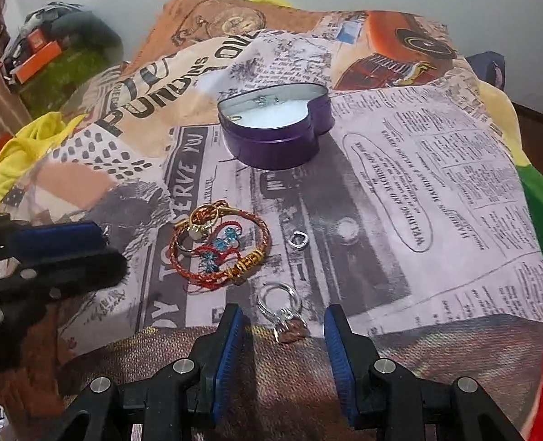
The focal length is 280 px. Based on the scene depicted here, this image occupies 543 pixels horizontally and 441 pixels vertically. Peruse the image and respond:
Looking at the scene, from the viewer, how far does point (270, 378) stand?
0.10 meters

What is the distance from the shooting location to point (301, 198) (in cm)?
17.8

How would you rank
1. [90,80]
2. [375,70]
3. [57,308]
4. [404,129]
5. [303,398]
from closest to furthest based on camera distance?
1. [303,398]
2. [57,308]
3. [404,129]
4. [375,70]
5. [90,80]

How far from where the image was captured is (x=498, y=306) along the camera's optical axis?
106 mm

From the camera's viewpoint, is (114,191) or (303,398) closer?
(303,398)

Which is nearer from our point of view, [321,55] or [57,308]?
[57,308]

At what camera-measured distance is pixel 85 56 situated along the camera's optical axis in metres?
1.18

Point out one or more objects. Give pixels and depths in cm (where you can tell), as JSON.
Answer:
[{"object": "small silver ring", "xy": [299, 239]}, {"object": "printed blanket", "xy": [448, 198], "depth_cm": 16.1}, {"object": "charm", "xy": [282, 311], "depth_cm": 12.7}]

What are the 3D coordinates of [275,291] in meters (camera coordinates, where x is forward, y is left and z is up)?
(0.136, -0.002, -0.035)

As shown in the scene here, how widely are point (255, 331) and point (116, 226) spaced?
0.11 m

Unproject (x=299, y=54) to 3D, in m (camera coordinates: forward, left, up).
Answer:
(0.323, -0.035, 0.219)

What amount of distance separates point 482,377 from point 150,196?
22.3cm

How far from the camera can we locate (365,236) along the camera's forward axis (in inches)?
5.96

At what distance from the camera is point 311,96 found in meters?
0.24

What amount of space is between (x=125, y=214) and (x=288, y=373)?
13.5 cm

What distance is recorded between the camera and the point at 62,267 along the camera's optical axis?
0.09 m

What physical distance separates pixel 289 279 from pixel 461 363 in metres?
0.10

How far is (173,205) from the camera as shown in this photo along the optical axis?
0.19 m
